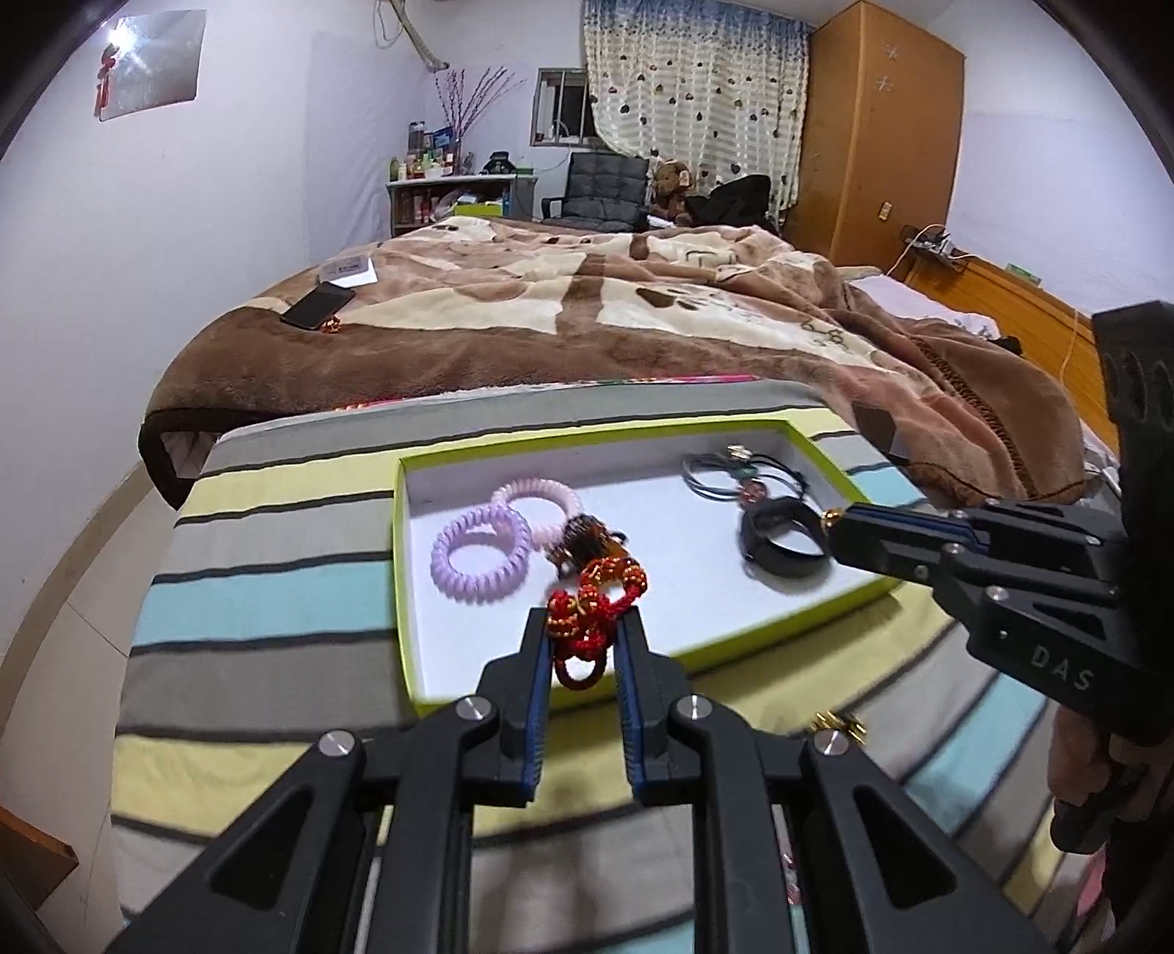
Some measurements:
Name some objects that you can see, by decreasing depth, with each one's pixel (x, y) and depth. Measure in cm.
black office chair: [606, 192]; 203.2 cm
brown teddy bear: [672, 181]; 191.7 cm
brown blanket: [458, 304]; 71.2 cm
black smartphone: [310, 312]; 62.7 cm
black cord bracelet: [795, 481]; 30.7 cm
black wristband: [757, 521]; 25.8 cm
pink spiral hair tie: [544, 536]; 24.9 cm
brown hair clip: [585, 539]; 22.4 cm
green and white tray: [703, 607]; 22.4 cm
purple spiral hair tie: [496, 584]; 21.8 cm

